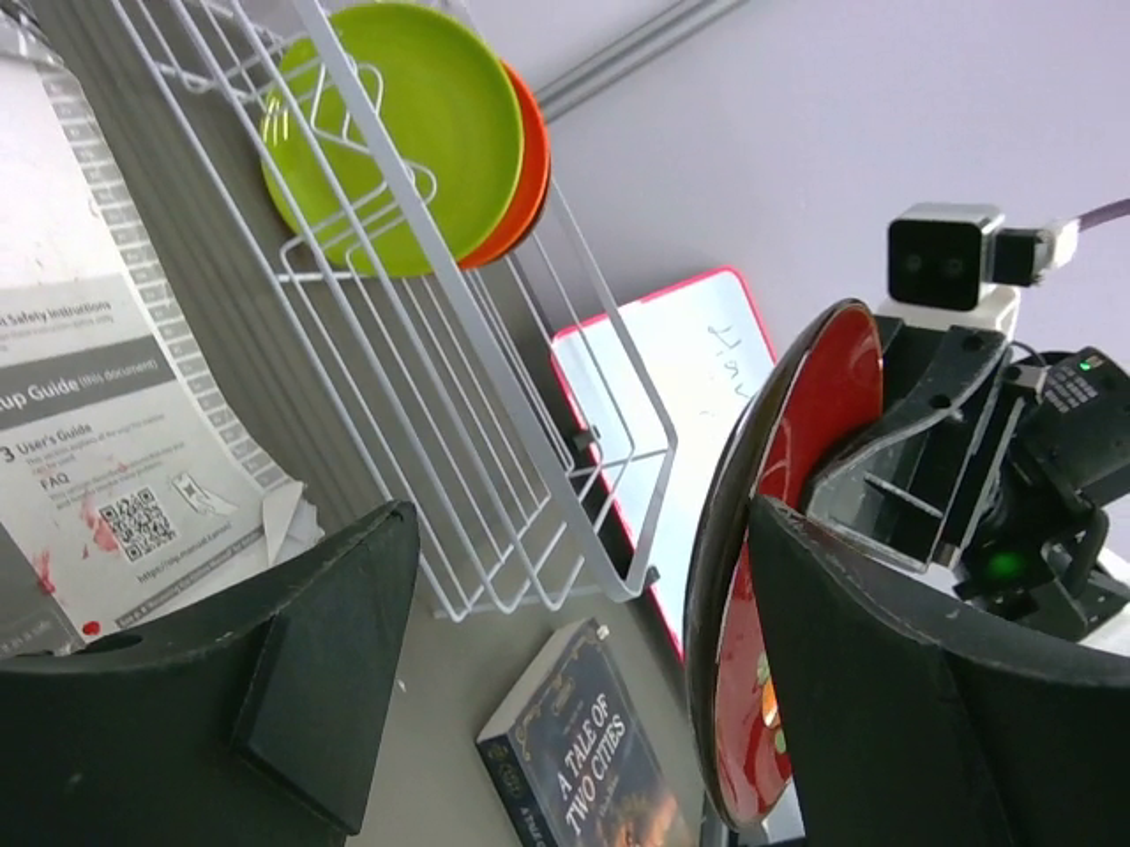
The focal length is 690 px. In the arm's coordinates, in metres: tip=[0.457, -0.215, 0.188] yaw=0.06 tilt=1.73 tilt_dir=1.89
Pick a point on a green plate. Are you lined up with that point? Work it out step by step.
Green plate: at (449, 104)
Where the gripper would land, going straight down: (114, 739)
Gap right in the picture ~ -0.074 m, ignoring height (the point only appears right of the landing spot because of the viewpoint)
Gap up in the picture ~ 0.316 m
Picture right, in the arm's axes = (cos(yaw), sin(yaw)) = (cos(0.06), sin(0.06)) = (0.998, 0.060)
Picture up, in the arm's axes = (-sin(yaw), cos(yaw)) = (-0.060, 0.998)
Move = gap right * picture right + gap up * picture up = -0.074 * (0.998, 0.060) + 0.316 * (-0.060, 0.998) = (-0.093, 0.311) m
New position = tip + move = (0.457, -0.215) + (-0.093, 0.311) = (0.364, 0.096) m
Length of the move = sqrt((-0.093)**2 + 0.311**2) = 0.325 m
Lined up (within 0.02 m)? 0.325 >= 0.02, so no
